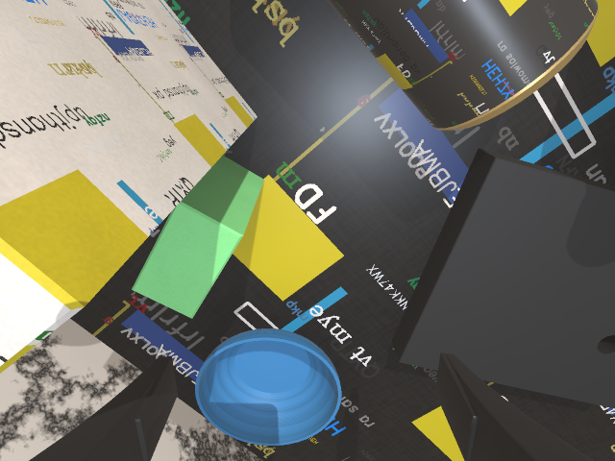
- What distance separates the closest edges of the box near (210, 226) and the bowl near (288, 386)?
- 1.9 inches
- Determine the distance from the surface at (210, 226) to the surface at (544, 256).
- 6.7 inches
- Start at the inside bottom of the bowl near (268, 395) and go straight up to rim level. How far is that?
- 1.0 inches
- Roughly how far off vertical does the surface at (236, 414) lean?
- 32°
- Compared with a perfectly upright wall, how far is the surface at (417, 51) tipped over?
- 43°
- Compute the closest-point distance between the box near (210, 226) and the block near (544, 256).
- 4.1 inches
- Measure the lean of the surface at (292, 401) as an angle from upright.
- 49°
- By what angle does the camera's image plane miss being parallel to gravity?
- 66°
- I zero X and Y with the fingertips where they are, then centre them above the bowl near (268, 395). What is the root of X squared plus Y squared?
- 3.4 inches
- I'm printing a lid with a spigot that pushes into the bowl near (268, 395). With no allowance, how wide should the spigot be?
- 3.3 inches
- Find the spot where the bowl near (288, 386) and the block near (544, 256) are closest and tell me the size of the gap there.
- 1.5 inches
